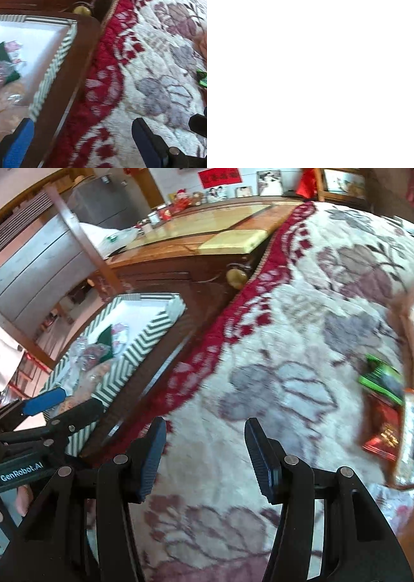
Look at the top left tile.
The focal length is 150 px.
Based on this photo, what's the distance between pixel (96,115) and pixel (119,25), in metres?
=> about 0.265 metres
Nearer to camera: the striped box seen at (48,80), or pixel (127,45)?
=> the striped box seen at (48,80)
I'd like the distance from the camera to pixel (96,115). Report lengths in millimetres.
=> about 233 millimetres
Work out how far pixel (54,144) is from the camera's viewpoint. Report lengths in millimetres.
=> about 187 millimetres
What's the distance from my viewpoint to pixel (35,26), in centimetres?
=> about 29.8 centimetres
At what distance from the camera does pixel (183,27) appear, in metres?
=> about 0.431 metres
